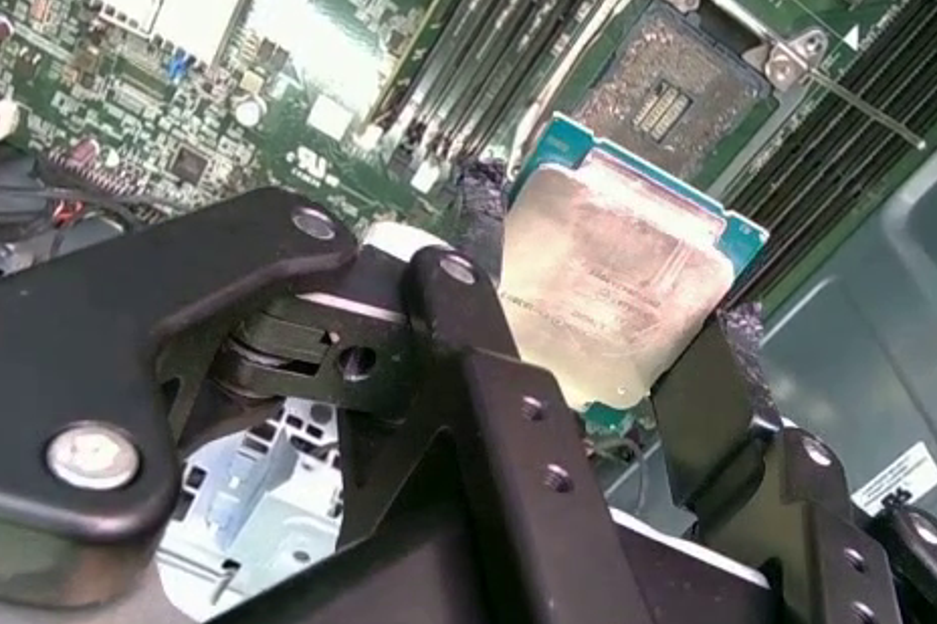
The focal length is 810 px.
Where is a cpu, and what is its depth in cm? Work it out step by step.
Pixel: (616, 279)
Endpoints: (503, 218), (696, 333)
Span in the image = sqrt((696 - 503)**2 + (333 - 218)**2) = 225 px
True span ~ 4.2 cm
Distance = focal length * true span / span in the image = 810 * 4.2 / 225 = 15.1 cm
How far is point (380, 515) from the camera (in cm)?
9.5
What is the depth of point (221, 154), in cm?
29.3
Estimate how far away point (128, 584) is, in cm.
6.2
